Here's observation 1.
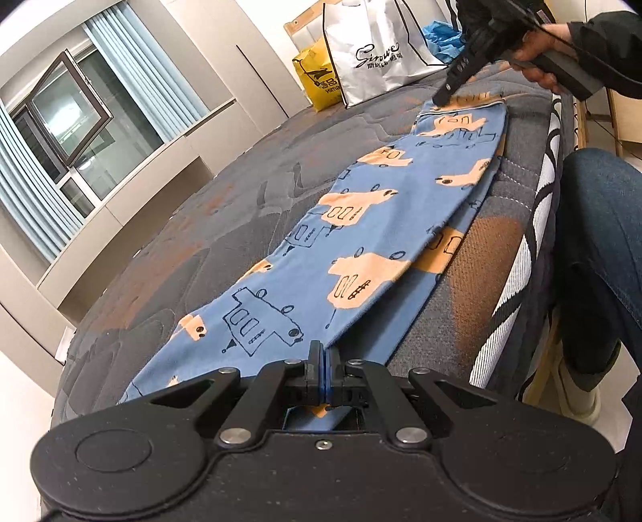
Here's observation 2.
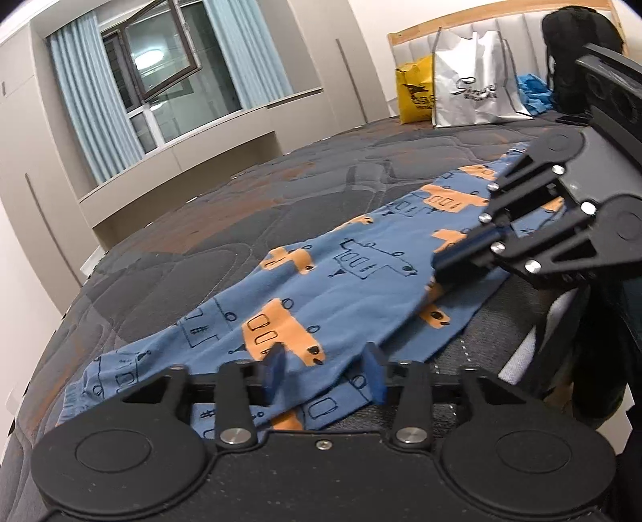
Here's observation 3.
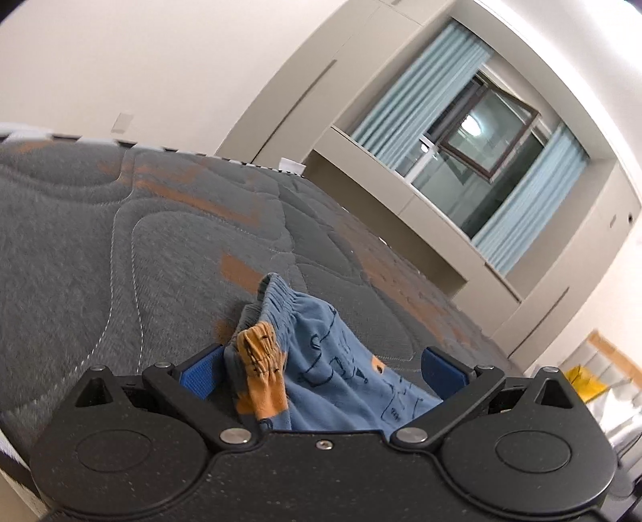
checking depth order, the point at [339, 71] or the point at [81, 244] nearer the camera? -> the point at [81, 244]
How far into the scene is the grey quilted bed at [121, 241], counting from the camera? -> 0.17 m
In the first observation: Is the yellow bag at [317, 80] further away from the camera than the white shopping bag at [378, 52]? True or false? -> true
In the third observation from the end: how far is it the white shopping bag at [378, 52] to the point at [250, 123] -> 1.48 m
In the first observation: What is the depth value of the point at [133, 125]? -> 2.01 m
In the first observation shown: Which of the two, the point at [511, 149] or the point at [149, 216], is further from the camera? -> the point at [149, 216]
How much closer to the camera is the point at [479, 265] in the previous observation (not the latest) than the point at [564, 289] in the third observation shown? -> 1.62 m
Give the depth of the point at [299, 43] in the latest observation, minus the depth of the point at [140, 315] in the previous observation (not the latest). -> 1.17 m
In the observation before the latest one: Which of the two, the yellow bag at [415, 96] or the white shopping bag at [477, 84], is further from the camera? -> the yellow bag
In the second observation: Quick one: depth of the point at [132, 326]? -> 0.34 m
